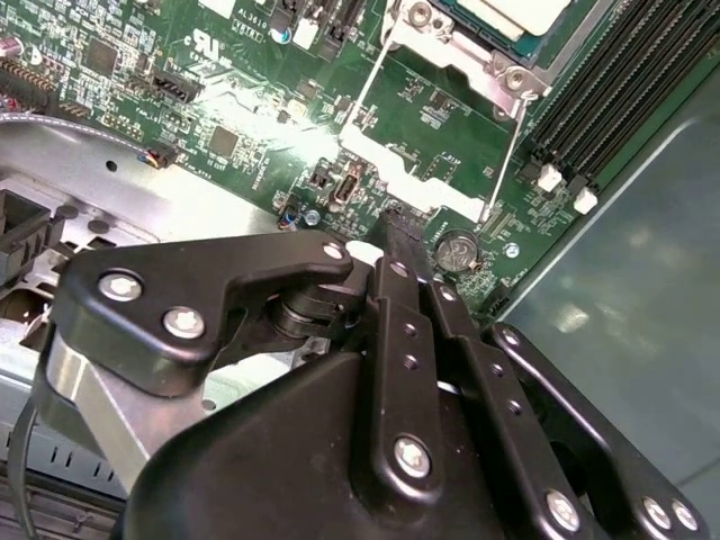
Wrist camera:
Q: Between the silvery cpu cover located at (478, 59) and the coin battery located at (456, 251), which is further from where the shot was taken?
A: The coin battery.
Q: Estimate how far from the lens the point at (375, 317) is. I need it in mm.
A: Maybe 97 millimeters.
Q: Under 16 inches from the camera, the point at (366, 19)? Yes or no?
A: yes
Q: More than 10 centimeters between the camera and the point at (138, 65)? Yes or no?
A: yes
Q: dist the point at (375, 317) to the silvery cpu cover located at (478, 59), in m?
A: Approximately 0.129 meters.
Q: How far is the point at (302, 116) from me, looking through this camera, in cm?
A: The camera is 19.4 centimeters from the point at (302, 116).
